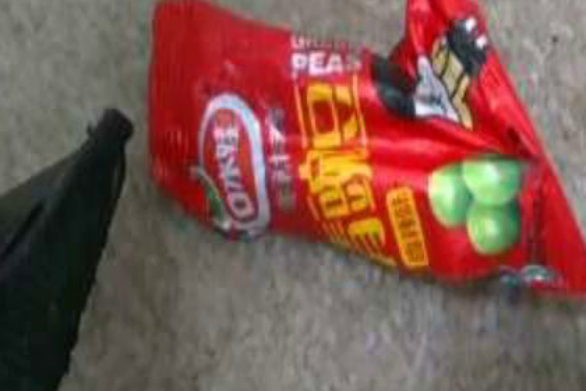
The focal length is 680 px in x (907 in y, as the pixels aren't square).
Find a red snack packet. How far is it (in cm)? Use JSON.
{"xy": [405, 159], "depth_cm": 11.2}
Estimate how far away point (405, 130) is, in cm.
11.4
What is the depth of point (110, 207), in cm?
11.8
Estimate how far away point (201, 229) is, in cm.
12.8
